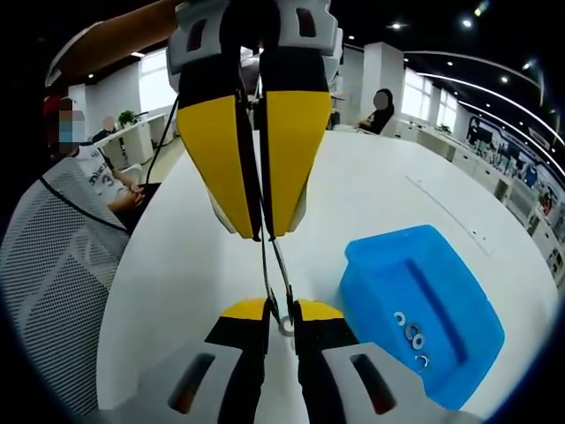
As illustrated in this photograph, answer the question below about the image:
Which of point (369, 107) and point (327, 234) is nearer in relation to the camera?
point (327, 234)

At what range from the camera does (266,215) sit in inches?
2.50

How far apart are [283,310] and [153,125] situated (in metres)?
4.429

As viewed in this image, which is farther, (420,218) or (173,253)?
(420,218)

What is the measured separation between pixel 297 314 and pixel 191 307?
0.367 feet

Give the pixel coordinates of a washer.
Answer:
(286,326)

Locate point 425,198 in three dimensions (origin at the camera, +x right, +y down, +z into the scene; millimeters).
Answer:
(304, -38, 316)

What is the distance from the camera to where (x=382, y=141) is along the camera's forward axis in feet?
2.254

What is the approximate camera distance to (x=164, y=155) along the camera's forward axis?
2832 millimetres

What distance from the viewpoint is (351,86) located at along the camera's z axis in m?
3.476

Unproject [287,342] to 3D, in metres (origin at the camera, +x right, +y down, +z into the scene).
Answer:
(0.002, 0.099, 0.124)

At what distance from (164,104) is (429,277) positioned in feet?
16.482

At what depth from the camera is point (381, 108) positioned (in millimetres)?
1723

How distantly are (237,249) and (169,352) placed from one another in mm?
133

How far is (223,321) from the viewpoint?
0.075 metres

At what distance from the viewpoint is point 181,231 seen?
0.717ft

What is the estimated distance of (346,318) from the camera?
0.457ft

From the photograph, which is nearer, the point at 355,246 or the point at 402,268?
the point at 355,246
